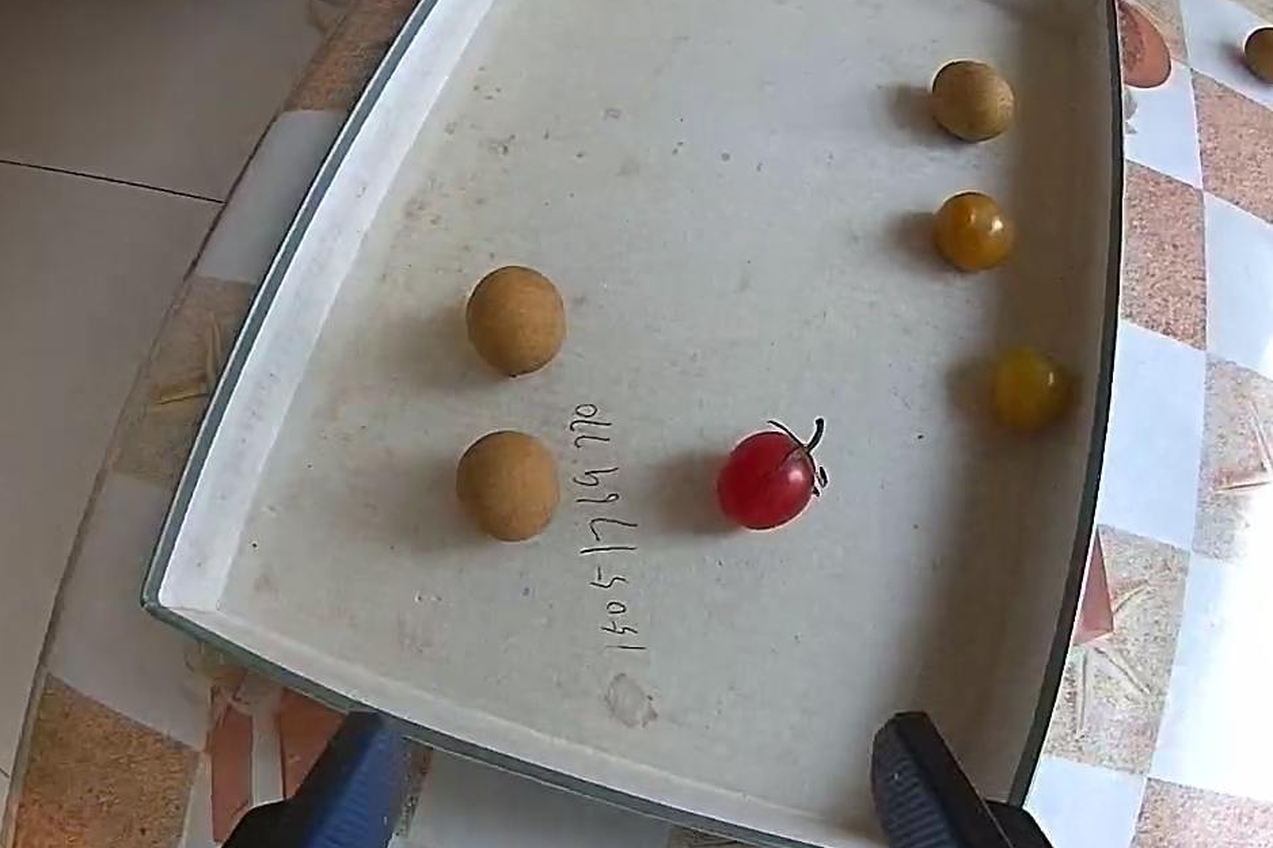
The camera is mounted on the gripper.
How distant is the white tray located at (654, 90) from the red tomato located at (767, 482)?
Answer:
0.135 meters
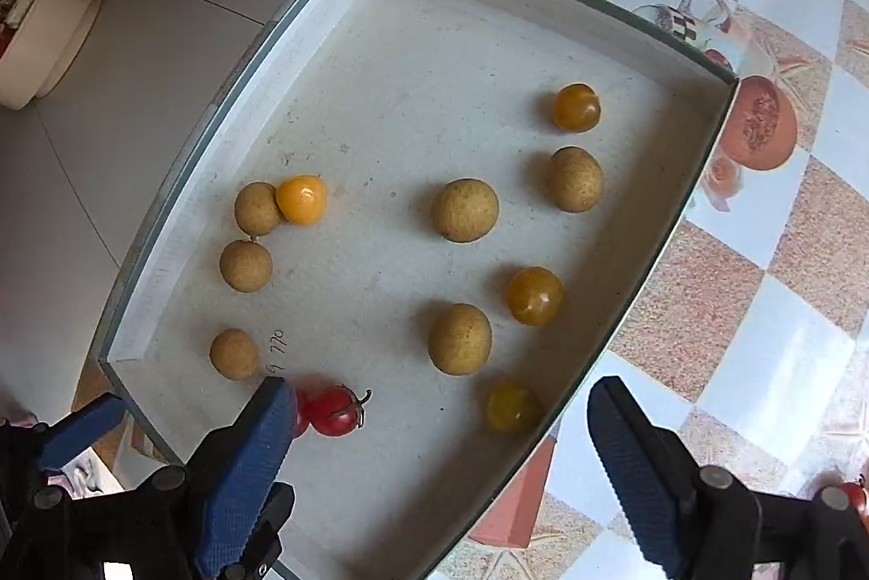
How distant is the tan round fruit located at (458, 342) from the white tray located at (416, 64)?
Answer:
0.141 meters
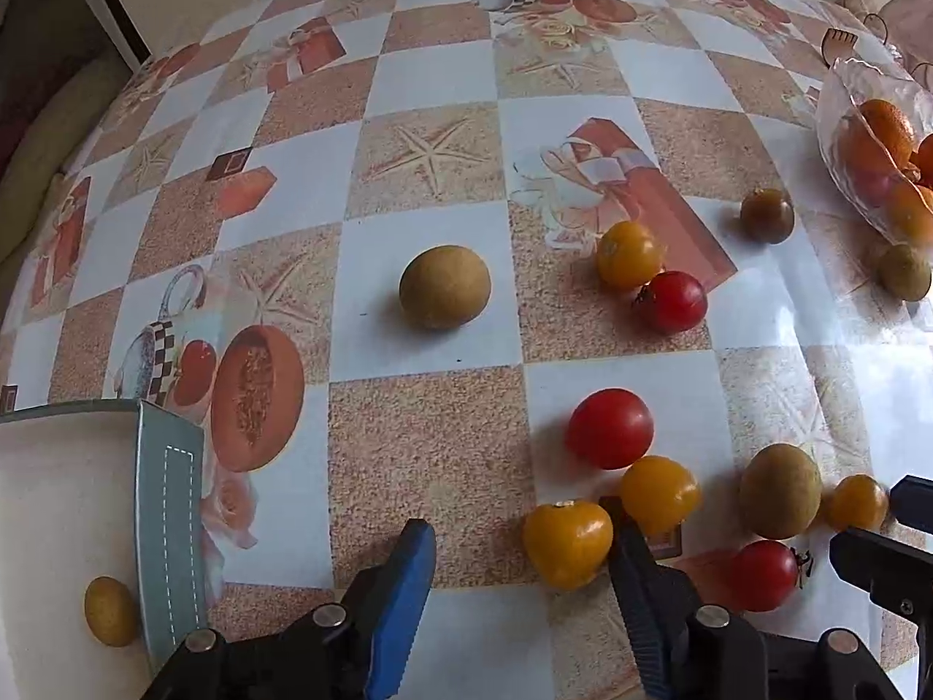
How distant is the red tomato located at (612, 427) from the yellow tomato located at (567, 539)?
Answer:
0.032 meters
